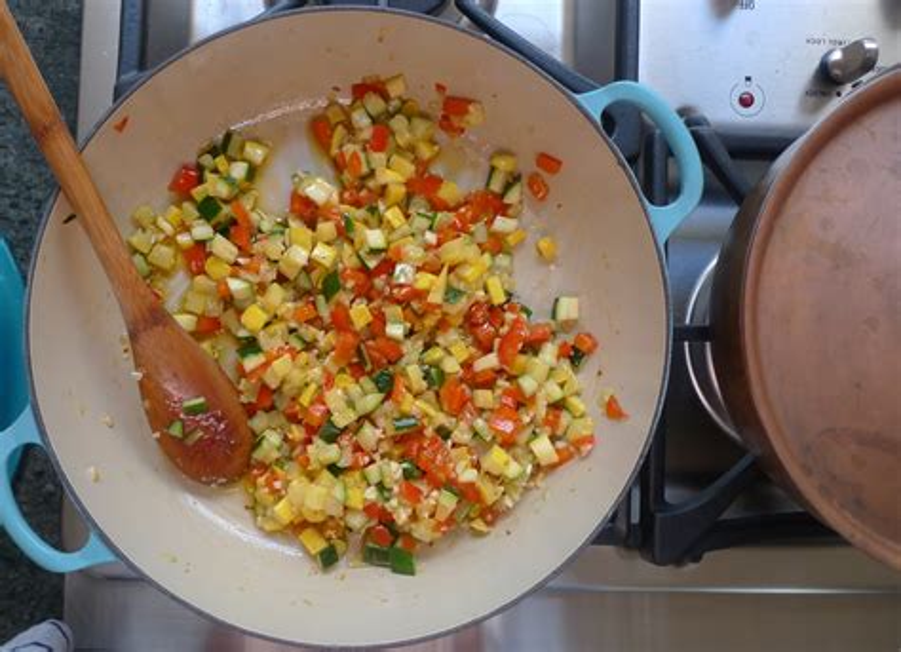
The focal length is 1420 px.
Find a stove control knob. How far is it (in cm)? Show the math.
Pixel: (850, 61)
Edges: (822, 73), (877, 48)
Apparent size = √((877 - 822)² + (73 - 48)²) = 60 px
Physical size ≈ 3.3 cm
Depth = focal length · physical size / apparent size = 1420 · 3.3 / 60 = 78.1 cm
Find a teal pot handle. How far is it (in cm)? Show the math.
Pixel: (675, 145)
Edges: (624, 82), (690, 211)
Apparent size = √((690 - 624)² + (211 - 82)²) = 145 px
Physical size ≈ 7.5 cm
Depth = focal length · physical size / apparent size = 1420 · 7.5 / 145 = 73.4 cm
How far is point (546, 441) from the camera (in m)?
0.784
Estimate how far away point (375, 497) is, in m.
0.776
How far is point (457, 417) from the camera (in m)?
0.790
